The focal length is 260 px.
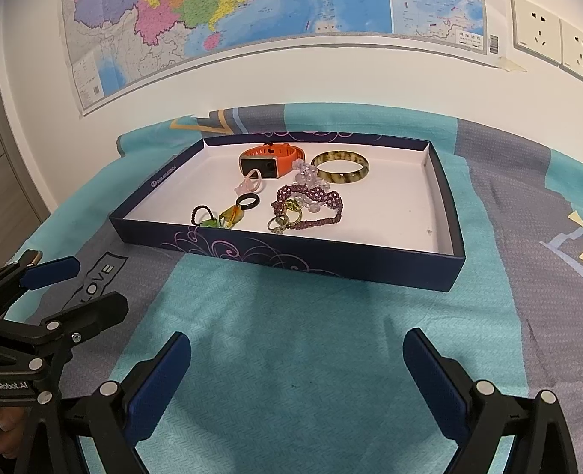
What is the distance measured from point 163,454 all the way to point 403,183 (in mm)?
289

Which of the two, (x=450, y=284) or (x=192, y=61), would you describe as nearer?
(x=450, y=284)

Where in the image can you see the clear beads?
(307,174)

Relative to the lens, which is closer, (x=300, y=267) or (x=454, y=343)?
(x=454, y=343)

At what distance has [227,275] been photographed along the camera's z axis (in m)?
0.180

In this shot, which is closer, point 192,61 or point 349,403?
point 349,403

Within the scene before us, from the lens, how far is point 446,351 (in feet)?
0.377

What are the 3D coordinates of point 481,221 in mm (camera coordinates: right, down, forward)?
(168, -18, 188)

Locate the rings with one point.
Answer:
(284, 219)

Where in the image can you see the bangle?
(340, 167)

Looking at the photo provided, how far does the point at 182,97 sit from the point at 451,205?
47.5cm

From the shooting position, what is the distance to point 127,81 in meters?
0.417

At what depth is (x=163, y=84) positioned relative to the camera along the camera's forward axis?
0.408 metres

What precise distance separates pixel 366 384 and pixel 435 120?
341mm

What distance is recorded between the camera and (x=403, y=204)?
21.7 centimetres

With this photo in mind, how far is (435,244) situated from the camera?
0.175 metres

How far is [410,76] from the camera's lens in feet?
0.936

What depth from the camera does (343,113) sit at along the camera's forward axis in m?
0.340

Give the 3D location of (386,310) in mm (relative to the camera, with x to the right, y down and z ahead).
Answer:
(56, 42, 142)

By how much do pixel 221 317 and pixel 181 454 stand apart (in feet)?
0.291

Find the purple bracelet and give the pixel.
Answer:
(311,207)
